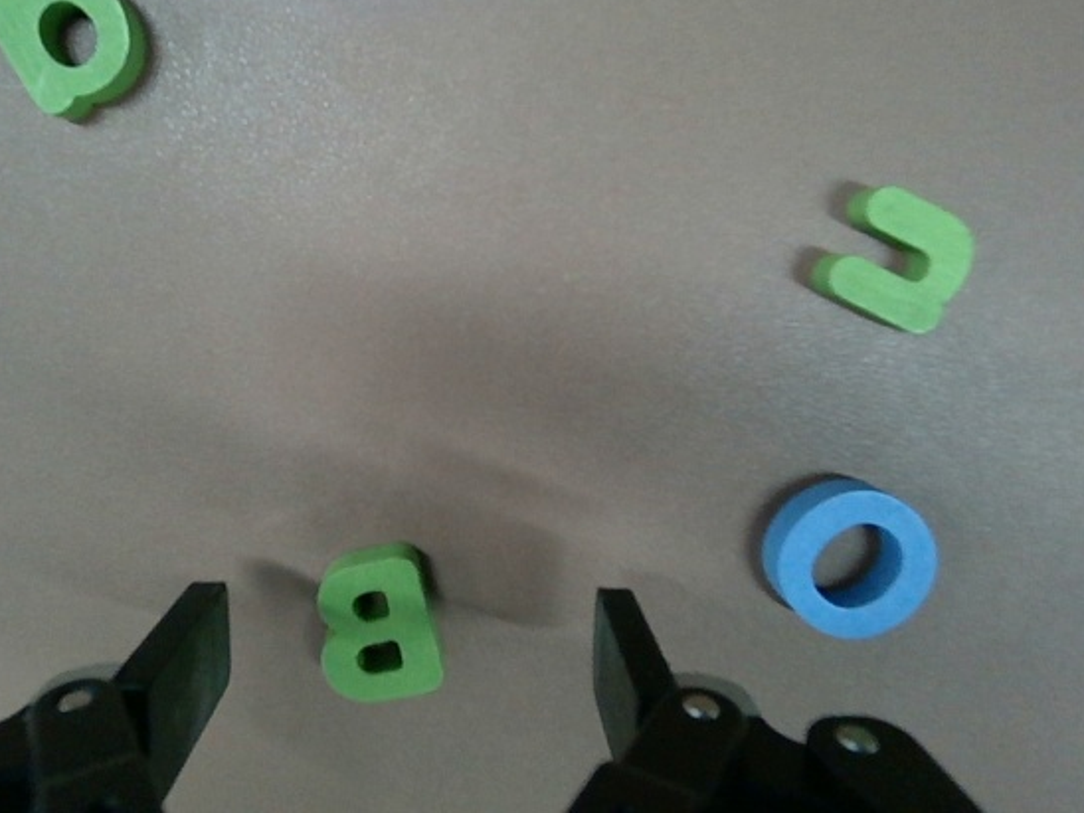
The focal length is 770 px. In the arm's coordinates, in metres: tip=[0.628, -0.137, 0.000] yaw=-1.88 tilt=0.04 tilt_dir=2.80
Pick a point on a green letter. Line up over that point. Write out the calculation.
Green letter: pixel (28, 10)
Where the gripper would land: (411, 636)
Offset right in the picture ≈ -0.067 m
Offset up in the picture ≈ 0.128 m
Picture right, in the arm's axes = (cos(yaw), sin(yaw)) = (cos(-1.88), sin(-1.88)) = (-0.304, -0.953)
Picture up, in the arm's axes = (-sin(yaw), cos(yaw)) = (0.953, -0.304)
Move = offset right × picture right + offset up × picture up = -0.067 × (-0.304, -0.953) + 0.128 × (0.953, -0.304) = (0.142, 0.025) m
Goal = tip + move = (0.628, -0.137) + (0.142, 0.025) = (0.770, -0.112) m
Length of the move = √(0.142² + 0.025²) = 0.144 m
Lined up already (within 0.02 m)? 0.144 ≥ 0.02, so no
